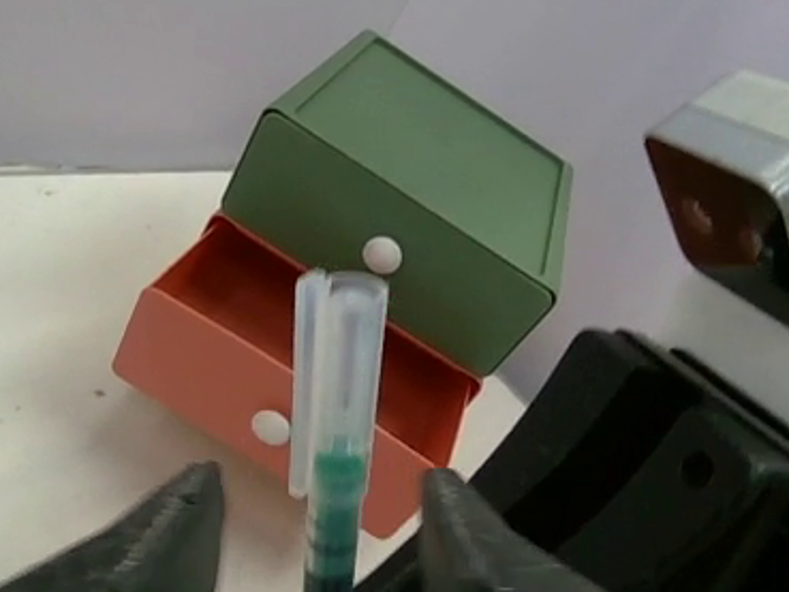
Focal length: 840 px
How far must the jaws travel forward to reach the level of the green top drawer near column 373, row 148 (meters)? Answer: About 0.317 m
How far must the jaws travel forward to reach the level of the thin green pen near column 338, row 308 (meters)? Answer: About 0.013 m
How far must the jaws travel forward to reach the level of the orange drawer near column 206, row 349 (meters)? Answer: About 0.206 m
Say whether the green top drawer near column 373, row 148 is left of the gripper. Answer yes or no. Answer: No
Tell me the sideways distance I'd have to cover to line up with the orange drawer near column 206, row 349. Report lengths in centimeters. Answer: Left 6.9 cm
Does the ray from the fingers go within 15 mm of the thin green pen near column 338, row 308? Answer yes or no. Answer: No
